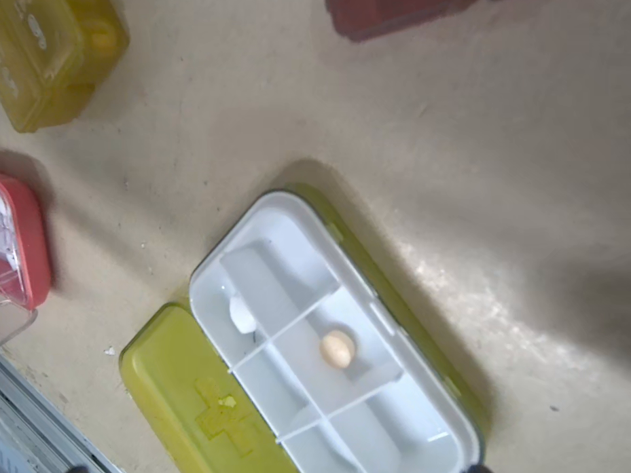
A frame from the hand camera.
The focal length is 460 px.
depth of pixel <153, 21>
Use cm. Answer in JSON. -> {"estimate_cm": 15.6}
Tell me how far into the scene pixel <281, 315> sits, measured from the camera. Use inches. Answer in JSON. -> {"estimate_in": 5.7}
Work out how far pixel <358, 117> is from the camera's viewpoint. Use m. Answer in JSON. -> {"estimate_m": 0.132}
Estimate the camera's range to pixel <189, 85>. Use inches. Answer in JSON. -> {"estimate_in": 6.2}
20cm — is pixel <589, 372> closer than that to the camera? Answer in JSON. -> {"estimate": true}
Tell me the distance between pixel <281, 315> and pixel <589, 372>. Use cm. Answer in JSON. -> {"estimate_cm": 8.3}
